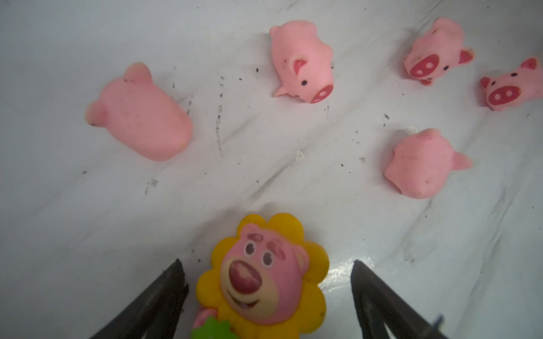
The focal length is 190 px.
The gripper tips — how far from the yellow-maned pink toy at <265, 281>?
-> 20 millimeters
